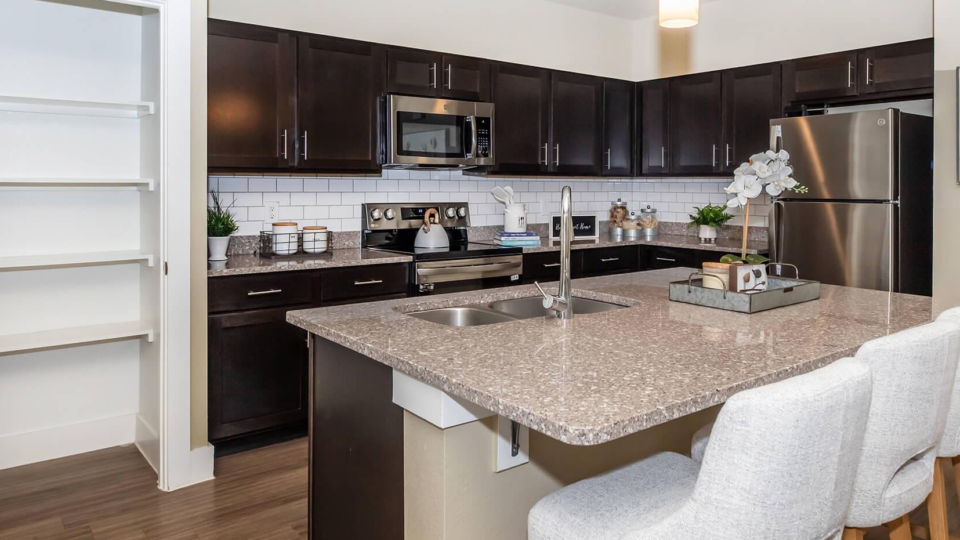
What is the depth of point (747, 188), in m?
2.15
